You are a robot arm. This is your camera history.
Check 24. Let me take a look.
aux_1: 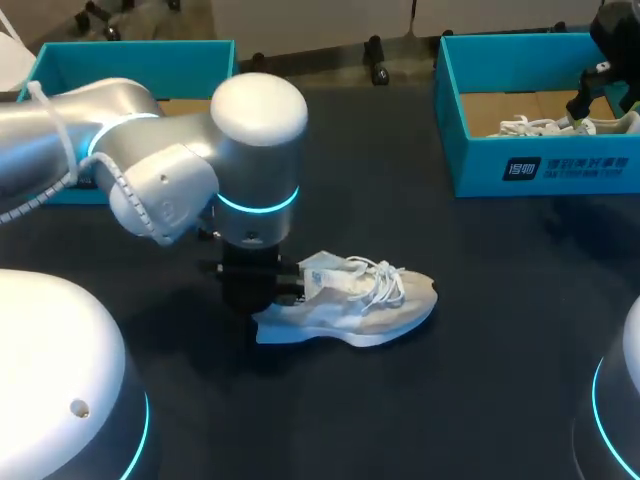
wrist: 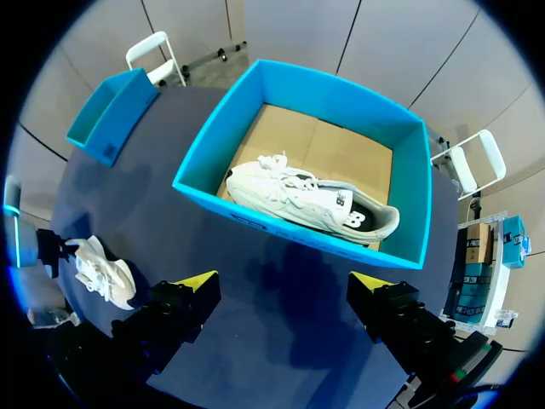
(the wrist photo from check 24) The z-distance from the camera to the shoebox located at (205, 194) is 20 centimetres.
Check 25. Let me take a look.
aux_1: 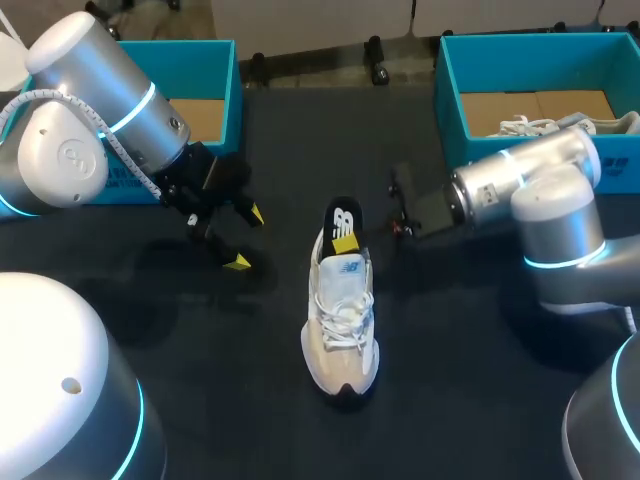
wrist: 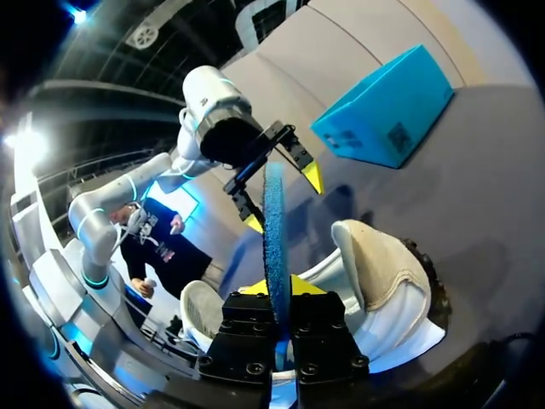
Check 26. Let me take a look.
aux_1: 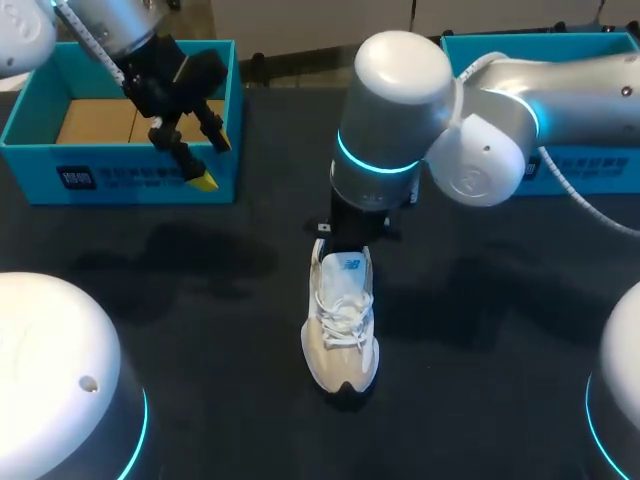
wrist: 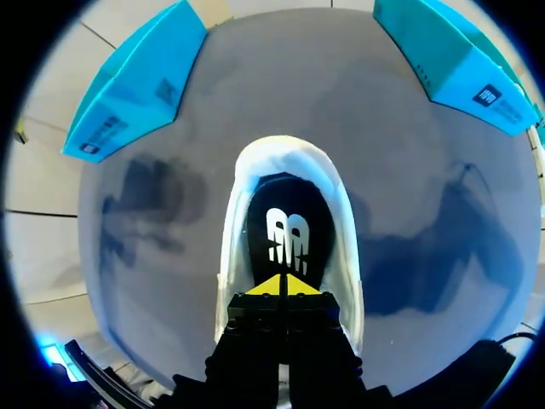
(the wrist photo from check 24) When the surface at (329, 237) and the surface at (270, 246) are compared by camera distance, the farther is the surface at (270, 246).
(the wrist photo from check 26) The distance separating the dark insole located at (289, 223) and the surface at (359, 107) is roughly 18 centimetres.
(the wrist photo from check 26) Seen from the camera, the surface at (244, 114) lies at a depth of 21 centimetres.
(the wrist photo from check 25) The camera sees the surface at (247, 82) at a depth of 136 centimetres.
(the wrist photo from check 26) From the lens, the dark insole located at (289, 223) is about 12 centimetres away.
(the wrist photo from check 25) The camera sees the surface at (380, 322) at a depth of 7 centimetres.
